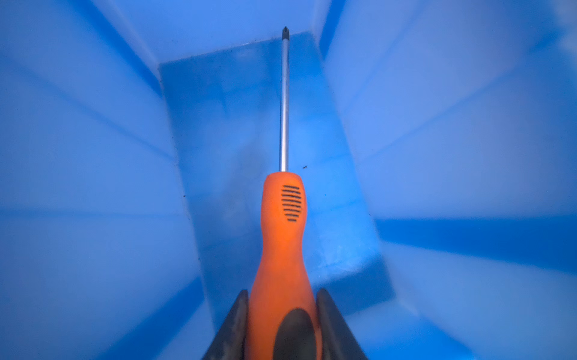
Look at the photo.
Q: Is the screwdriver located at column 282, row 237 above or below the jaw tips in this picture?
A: above
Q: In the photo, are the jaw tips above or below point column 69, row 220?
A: below
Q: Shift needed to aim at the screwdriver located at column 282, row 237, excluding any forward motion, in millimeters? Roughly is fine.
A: left by 0; up by 29
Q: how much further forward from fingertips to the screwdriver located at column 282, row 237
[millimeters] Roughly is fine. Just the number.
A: 6
